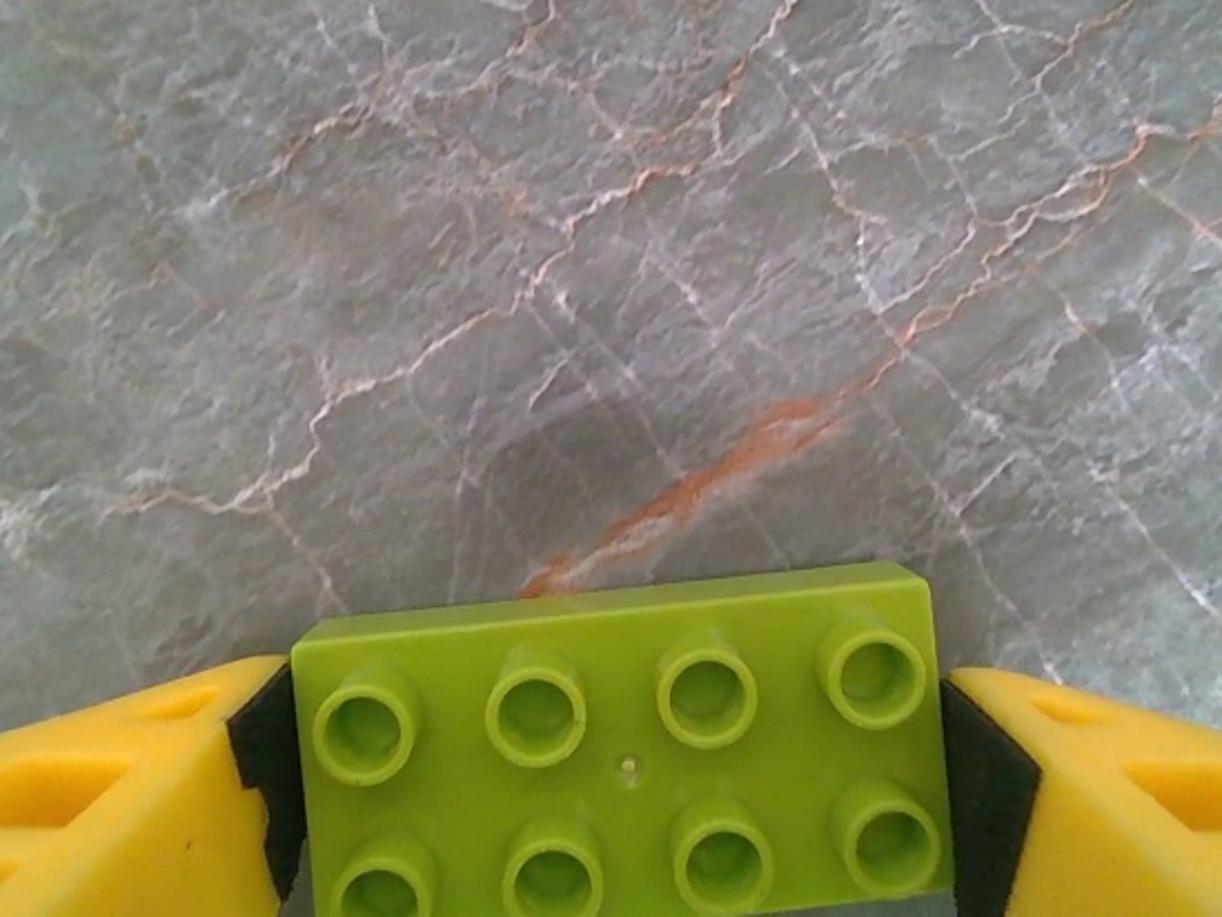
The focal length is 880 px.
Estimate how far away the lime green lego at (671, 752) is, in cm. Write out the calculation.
Physical span ≈ 6.2 cm
Endpoints: (306, 791), (939, 724)
Apparent span = √((939 - 306)² + (791 - 724)²) = 637 px
Distance = focal length · physical span / apparent span = 880 · 6.2 / 637 = 8.6 cm
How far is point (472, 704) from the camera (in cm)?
8.4
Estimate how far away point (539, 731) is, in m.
0.08
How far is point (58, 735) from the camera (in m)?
0.07
